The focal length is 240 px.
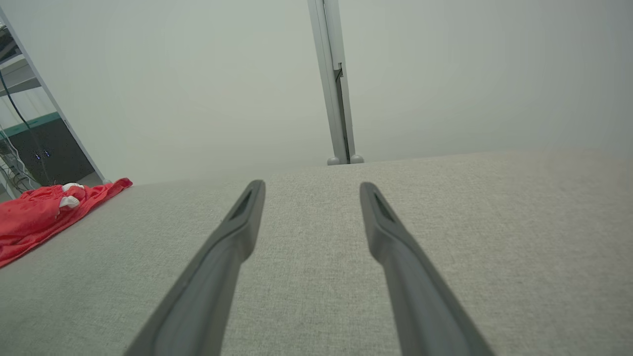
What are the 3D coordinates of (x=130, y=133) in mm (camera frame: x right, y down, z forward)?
(-652, -148, 840)

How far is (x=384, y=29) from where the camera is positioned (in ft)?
1.842

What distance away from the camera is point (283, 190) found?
38.7 cm

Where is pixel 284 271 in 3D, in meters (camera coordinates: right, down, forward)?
(-0.031, 0.095, 0.241)

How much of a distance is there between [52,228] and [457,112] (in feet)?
2.958

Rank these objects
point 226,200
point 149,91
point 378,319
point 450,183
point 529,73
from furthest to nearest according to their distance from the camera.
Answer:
1. point 149,91
2. point 529,73
3. point 226,200
4. point 450,183
5. point 378,319

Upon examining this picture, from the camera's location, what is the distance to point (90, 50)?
2.325ft

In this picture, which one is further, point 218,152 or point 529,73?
point 218,152

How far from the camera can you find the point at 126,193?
1.740 feet

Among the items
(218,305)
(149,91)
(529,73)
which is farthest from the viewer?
(149,91)

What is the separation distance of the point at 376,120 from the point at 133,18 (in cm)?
72.8

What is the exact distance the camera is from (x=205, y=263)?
68 mm

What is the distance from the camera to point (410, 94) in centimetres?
62.2

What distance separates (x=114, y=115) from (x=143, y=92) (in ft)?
0.562

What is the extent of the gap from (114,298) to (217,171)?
0.635m

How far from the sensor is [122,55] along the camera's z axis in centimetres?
70.1

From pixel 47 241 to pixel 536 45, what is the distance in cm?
104.7

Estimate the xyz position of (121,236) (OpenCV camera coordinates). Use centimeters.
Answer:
(-29.1, 9.2, 35.5)

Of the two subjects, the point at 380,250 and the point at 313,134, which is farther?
the point at 313,134

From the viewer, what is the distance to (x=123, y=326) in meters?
0.220

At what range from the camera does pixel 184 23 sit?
2.063 ft

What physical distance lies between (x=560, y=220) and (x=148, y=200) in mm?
609

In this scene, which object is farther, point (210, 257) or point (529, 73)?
point (529, 73)
